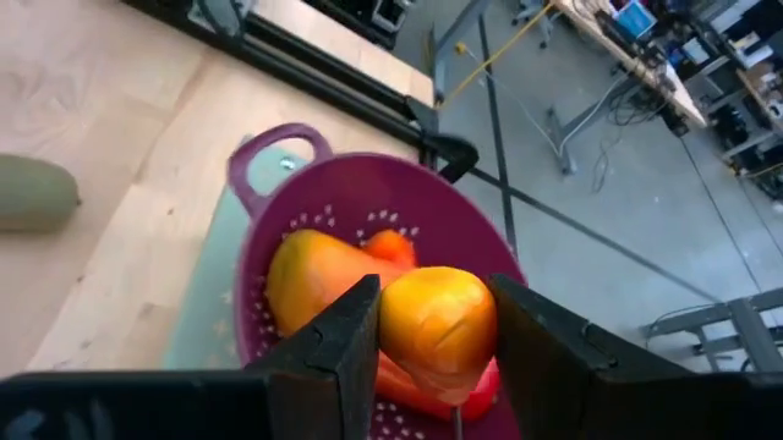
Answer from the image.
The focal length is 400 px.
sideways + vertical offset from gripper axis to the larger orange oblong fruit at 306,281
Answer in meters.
It's 0.047 m left and 0.025 m down in the gripper's frame.
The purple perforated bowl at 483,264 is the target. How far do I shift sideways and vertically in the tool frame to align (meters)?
To center the purple perforated bowl at 483,264 on the tool axis, the gripper moves 0.040 m right and 0.046 m down.
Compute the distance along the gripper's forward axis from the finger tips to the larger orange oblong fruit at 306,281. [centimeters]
Looks like 4.8 cm.
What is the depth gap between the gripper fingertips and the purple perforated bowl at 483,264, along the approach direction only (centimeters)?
Close to 10.5 cm.
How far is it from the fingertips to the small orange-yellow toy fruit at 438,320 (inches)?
I estimate 0.8 in.
